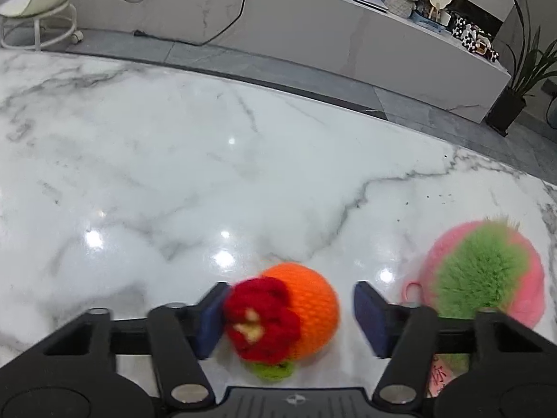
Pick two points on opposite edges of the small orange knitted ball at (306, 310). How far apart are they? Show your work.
Actual size: about 3.8 cm
Edges: (290, 262), (320, 348)
Size in pixels = sqrt((320 - 290)^2 + (348 - 262)^2) = 91 px
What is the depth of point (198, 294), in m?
0.17
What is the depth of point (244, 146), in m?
0.25
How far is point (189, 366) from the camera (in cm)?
6.8
